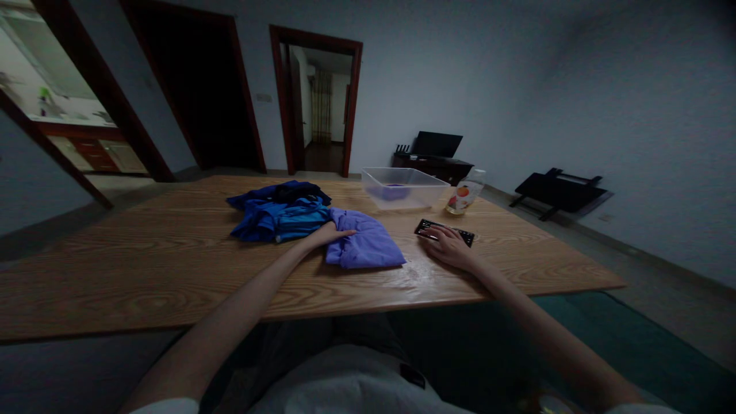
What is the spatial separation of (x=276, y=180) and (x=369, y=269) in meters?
0.730

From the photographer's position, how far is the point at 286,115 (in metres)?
2.340

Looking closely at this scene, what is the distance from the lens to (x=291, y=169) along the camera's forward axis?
2.823 meters

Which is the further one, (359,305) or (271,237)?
(271,237)

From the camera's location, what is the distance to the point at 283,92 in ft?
7.049

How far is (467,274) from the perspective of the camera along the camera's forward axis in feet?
1.396

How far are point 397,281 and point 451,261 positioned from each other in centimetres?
15.4

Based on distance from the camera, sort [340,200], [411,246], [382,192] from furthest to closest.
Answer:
[340,200], [382,192], [411,246]

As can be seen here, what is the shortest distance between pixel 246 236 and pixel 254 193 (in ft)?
0.594

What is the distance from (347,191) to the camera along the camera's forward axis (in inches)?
32.24

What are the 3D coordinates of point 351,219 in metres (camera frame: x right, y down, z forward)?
(-0.038, 0.054, 0.514)

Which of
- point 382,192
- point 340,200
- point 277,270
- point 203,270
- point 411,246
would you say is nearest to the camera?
point 277,270

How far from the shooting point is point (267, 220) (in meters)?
0.447

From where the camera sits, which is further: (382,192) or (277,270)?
(382,192)

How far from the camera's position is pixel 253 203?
0.515 metres

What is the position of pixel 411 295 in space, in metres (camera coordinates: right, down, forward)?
(0.098, 0.245, 0.363)

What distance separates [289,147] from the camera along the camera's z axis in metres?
2.612

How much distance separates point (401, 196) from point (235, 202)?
66.4cm

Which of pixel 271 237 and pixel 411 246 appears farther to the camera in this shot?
pixel 411 246

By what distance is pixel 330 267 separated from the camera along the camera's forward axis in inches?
15.99

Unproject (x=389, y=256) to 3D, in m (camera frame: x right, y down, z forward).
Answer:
(0.061, 0.162, 0.427)

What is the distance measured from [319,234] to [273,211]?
0.148 meters

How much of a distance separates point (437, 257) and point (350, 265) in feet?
0.747
